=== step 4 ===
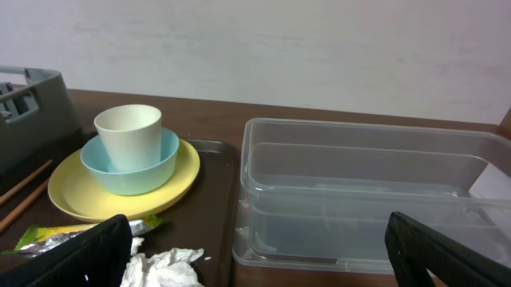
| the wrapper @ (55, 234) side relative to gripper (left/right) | Left |
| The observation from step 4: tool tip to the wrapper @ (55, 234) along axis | 0.11 m |
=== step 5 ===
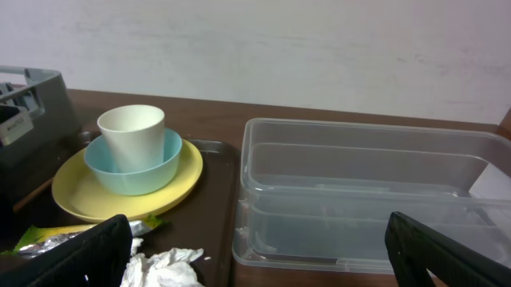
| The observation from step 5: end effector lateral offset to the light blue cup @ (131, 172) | Left: 0.15 m |
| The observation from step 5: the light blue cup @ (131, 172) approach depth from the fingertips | 0.21 m |
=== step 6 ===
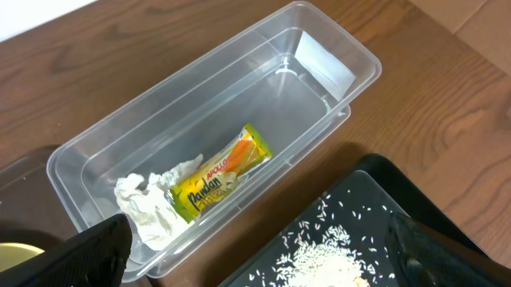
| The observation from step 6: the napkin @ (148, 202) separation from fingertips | 0.21 m |
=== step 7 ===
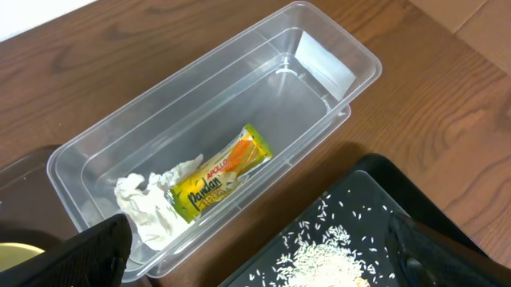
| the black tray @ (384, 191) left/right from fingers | Right: 0.16 m |
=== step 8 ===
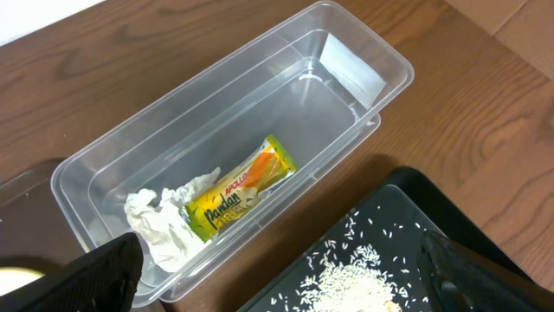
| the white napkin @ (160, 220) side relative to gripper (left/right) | Left |
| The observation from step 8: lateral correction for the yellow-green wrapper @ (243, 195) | Left: 0.03 m |
